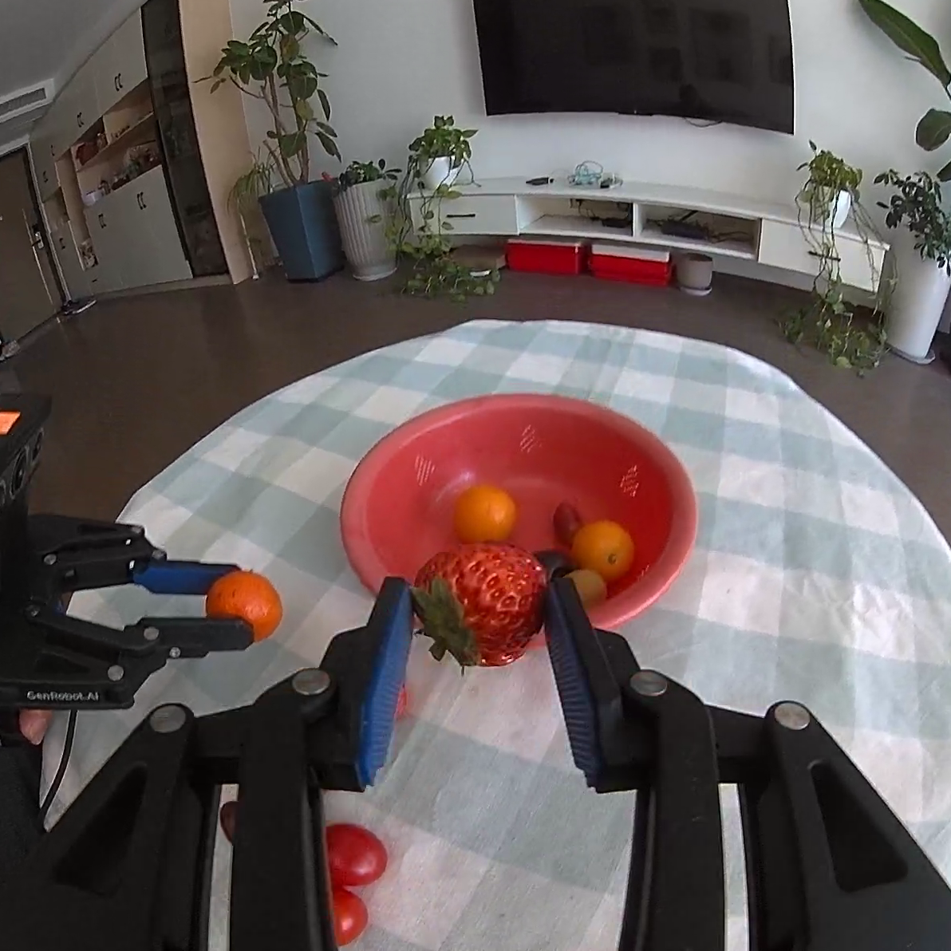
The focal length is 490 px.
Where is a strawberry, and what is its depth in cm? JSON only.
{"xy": [476, 596], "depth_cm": 11.2}
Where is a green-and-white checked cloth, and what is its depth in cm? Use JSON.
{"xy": [822, 592], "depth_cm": 24.5}
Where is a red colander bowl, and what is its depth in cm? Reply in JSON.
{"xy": [547, 451], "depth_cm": 34.1}
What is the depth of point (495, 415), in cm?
33.9
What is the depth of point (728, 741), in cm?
6.5
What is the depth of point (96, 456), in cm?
144.8
